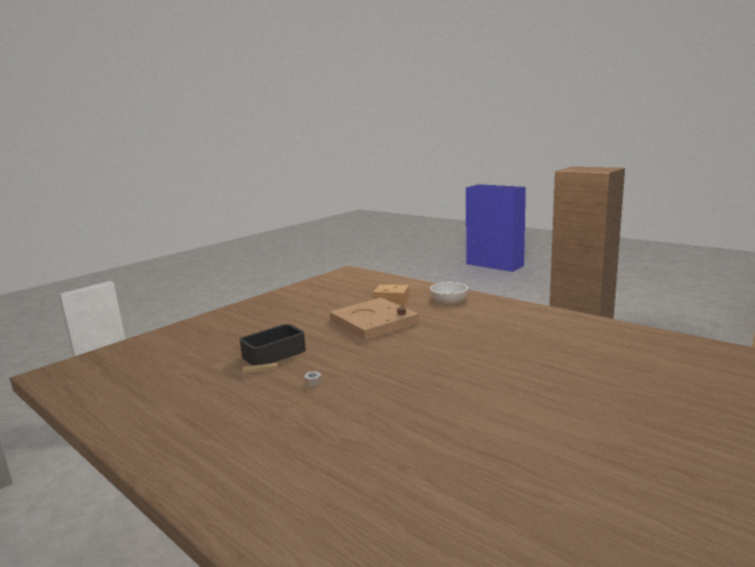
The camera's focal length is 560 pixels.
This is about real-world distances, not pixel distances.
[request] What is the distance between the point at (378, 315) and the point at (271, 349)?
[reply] Roughly 251 millimetres.
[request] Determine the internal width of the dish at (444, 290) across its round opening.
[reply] Roughly 82 millimetres.
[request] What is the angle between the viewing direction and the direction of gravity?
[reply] Roughly 73°.
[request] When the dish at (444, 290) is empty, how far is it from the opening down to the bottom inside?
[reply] Roughly 24 millimetres.
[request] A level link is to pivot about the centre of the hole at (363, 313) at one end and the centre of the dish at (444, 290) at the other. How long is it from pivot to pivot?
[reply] Roughly 232 millimetres.
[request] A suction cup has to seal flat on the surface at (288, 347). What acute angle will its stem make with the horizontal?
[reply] Roughly 0°.
